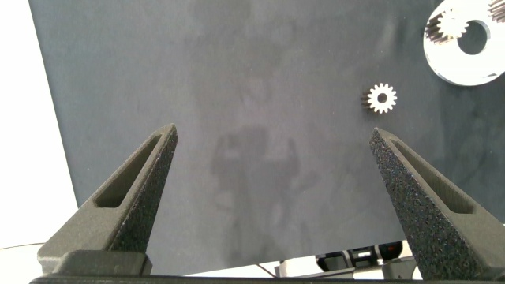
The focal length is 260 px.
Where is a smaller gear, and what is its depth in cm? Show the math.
Location: (381, 102)
Edges: (367, 96), (395, 100)
Apparent size = √((395 - 367)² + (100 - 96)²) = 28 px
Physical size ≈ 4.1 cm
Distance = focal length · physical size / apparent size = 260 · 4.1 / 28 = 38.1 cm
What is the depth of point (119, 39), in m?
0.379
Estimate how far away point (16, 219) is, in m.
0.400
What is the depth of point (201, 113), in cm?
39.0
